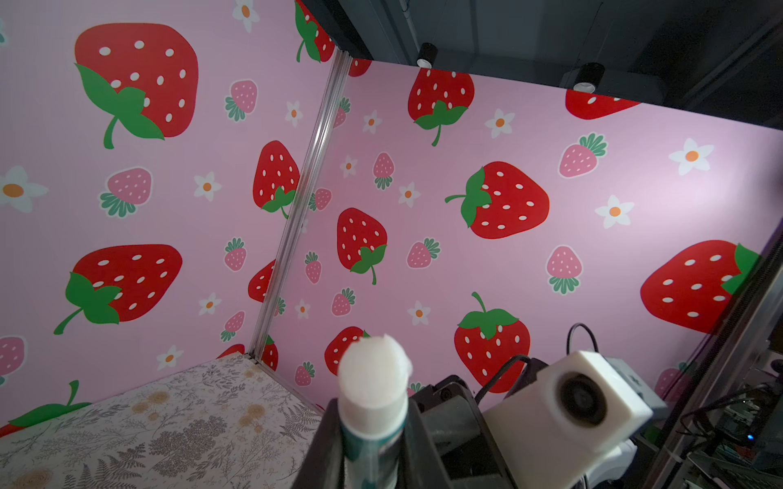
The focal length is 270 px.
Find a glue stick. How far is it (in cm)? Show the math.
Location: (373, 372)
Edge pixels: (338, 411), (406, 411)
Size in pixels = 406 − 338 = 68 px
Actual size ≈ 1.7 cm
Distance from the camera = focal length × actual size / size in pixels = 270 × 1.7 / 68 = 6.8 cm
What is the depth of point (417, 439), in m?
0.07
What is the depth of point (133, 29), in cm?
46.0
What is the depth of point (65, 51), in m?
0.41
